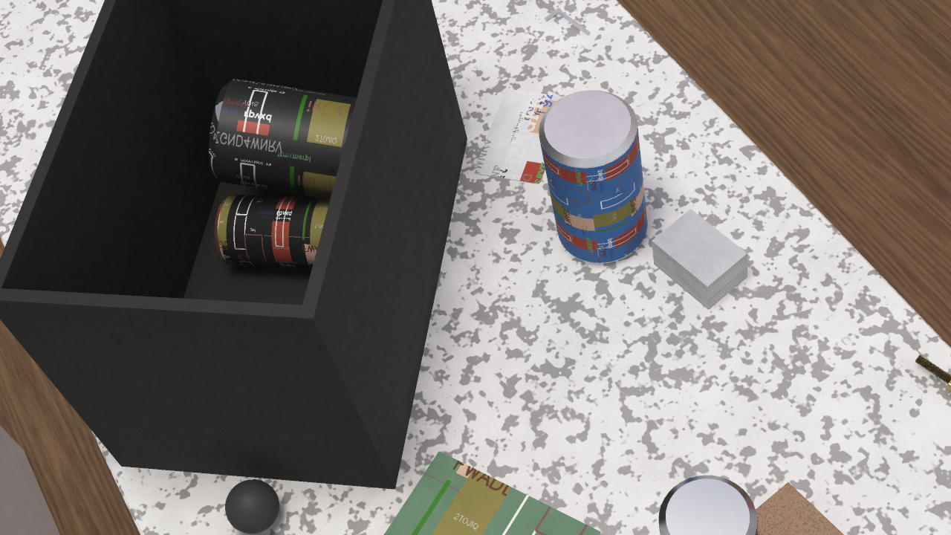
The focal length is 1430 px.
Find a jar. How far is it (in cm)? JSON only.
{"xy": [278, 137], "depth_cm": 99.1}
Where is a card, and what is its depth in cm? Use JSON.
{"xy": [515, 138], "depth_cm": 111.1}
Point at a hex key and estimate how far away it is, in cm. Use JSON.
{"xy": [567, 18], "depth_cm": 116.9}
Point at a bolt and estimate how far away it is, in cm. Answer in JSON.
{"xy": [935, 371], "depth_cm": 93.6}
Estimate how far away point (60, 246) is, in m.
0.891
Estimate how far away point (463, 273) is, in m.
1.049
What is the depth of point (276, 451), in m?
0.939
